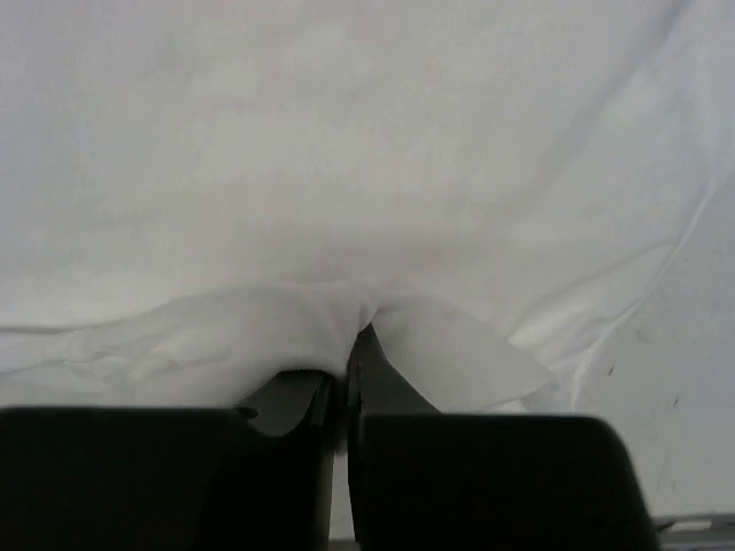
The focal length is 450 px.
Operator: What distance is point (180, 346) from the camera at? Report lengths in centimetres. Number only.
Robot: 21.3
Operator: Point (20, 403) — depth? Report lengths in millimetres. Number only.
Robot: 216
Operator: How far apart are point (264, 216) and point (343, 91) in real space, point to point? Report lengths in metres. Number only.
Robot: 0.067
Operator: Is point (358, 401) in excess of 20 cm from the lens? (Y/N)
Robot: N
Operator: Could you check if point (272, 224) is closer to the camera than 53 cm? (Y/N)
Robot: Y
